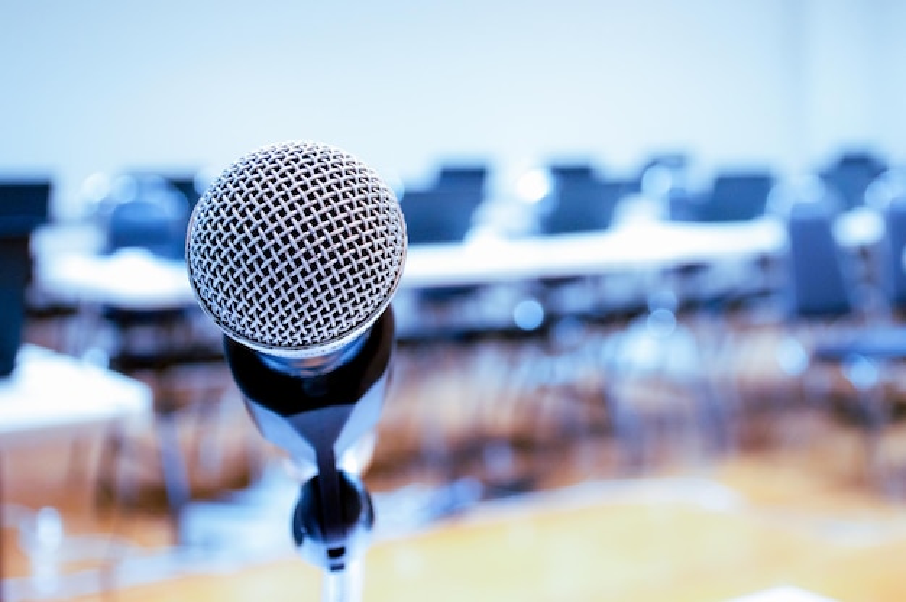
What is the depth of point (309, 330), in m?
0.42
